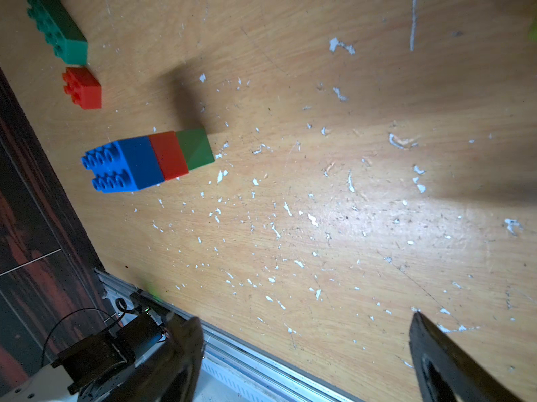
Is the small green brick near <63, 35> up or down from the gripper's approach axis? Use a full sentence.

In the gripper's own frame, the vertical direction toward the small green brick near <63, 35> is up.

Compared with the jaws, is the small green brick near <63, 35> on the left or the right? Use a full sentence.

To reach the small green brick near <63, 35>, the hand has to go left.

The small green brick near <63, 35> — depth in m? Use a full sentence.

In camera coordinates, the small green brick near <63, 35> has a depth of 0.242 m.

